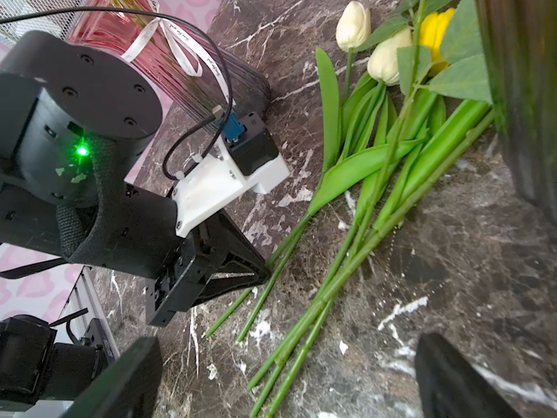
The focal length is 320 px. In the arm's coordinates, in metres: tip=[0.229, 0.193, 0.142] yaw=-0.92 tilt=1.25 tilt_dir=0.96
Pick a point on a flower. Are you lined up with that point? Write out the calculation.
Flower: at (354, 26)
Where the gripper would land if it went straight down: (454, 397)
Error right in the image ≈ 0.009 m (measured in the arm's xy plane; from this camera angle, the point appears left of the landing spot)
Error up in the image ≈ 0.289 m
Image right, in the arm's axes = (cos(yaw), sin(yaw)) = (cos(-0.92), sin(-0.92)) = (0.606, -0.796)
Image up, in the arm's axes = (-sin(yaw), cos(yaw)) = (0.796, 0.606)
Move = error right × image right + error up × image up = 0.009 × (0.606, -0.796) + 0.289 × (0.796, 0.606) = (0.235, 0.168) m
New position = tip + move = (0.229, 0.193) + (0.235, 0.168) = (0.464, 0.361) m
Distance to move = √(0.235² + 0.168²) = 0.289 m
Lined up (within 0.02 m)? 0.289 ≥ 0.02, so no
